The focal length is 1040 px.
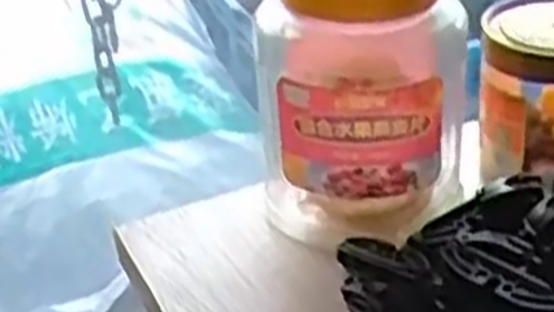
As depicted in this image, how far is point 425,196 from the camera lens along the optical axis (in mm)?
600

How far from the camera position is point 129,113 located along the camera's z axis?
1.22m

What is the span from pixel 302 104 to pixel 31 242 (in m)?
0.62

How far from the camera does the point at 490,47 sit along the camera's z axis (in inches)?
23.77

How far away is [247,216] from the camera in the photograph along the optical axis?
2.104 ft

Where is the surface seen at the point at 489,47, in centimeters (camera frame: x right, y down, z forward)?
(12.4, -6.4, 60.4)

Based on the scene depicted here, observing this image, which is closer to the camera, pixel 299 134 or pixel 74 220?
pixel 299 134

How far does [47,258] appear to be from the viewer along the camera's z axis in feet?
3.73

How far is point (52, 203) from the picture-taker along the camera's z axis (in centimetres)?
114.1

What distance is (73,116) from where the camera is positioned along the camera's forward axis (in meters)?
1.22

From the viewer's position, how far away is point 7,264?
111.1cm

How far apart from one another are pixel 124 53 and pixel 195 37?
353 mm

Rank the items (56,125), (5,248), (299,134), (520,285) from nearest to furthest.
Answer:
(520,285)
(299,134)
(5,248)
(56,125)

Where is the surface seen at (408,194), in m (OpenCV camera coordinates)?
(0.075, 0.022, 0.589)

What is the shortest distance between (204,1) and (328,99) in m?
1.08

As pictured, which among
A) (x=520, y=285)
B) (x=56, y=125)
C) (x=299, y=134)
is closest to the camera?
(x=520, y=285)

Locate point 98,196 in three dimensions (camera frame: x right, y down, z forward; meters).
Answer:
(-0.193, 0.045, 1.151)

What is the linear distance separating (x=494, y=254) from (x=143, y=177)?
0.69 m

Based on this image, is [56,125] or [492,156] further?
[56,125]

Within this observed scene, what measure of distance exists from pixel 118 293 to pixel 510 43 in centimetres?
60.5

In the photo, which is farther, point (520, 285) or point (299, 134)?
point (299, 134)

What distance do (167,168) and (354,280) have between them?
0.66 m

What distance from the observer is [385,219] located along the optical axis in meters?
0.59
